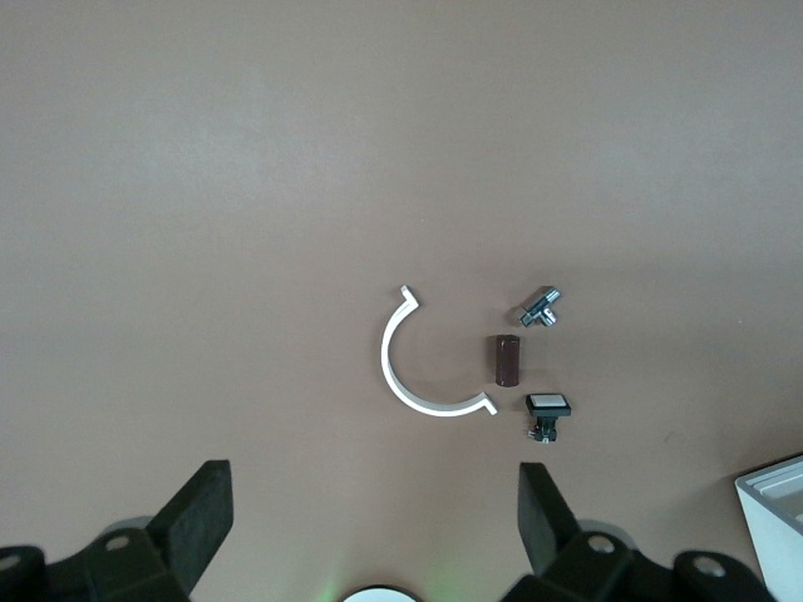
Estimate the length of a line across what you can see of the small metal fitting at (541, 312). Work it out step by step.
Physical size ≈ 5.6 cm
Edge pixels: (527, 327), (560, 294)
Size in the image = √((560 − 527)² + (327 − 294)²) = 47 px
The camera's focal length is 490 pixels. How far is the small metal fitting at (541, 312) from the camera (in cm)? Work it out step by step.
Distance = focal length × physical size ÷ size in the image = 490 × 5.6 ÷ 47 = 58.4 cm
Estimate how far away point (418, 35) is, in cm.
54.8
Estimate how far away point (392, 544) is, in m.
0.684
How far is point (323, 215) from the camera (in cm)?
58.9
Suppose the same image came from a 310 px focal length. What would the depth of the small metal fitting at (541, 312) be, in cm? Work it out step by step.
Distance = focal length × physical size ÷ size in the image = 310 × 5.6 ÷ 47 = 36.9 cm
